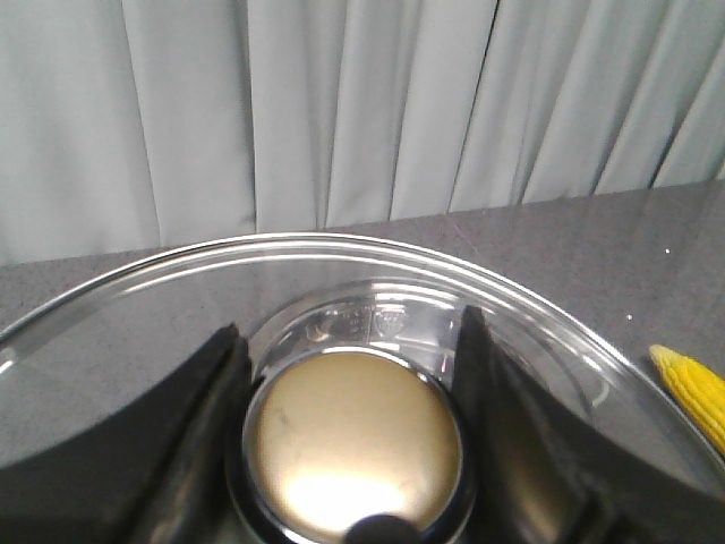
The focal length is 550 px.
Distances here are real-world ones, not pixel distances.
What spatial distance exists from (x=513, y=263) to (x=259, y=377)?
654 millimetres

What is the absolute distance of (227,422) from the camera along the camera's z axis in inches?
3.90

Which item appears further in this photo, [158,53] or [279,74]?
[279,74]

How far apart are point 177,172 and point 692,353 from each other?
60.4 centimetres

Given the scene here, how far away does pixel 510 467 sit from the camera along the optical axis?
0.288 feet

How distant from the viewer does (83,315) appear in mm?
174

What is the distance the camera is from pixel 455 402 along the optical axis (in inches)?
4.23

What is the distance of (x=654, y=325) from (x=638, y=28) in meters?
0.390

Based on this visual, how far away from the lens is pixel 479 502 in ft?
0.320

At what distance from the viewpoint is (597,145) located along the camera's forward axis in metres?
0.842

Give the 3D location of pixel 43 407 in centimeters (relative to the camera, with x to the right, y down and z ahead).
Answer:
(-26.0, 13.1, 45.6)

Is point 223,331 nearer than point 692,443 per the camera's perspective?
Yes

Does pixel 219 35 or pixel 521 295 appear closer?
pixel 521 295

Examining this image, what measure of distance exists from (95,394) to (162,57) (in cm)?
32.6

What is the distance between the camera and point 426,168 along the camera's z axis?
2.477ft

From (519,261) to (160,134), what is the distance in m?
0.463

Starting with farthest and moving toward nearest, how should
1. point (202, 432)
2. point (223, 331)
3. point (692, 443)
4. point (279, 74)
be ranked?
point (279, 74), point (692, 443), point (223, 331), point (202, 432)

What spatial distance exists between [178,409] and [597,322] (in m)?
0.631

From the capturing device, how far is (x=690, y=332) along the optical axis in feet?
2.086

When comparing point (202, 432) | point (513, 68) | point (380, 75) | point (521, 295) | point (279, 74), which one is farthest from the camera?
point (513, 68)

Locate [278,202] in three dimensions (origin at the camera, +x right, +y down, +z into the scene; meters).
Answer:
(-0.108, -0.056, 0.702)

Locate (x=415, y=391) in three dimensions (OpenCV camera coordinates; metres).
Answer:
(0.010, 0.027, 0.105)

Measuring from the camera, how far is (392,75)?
659 mm
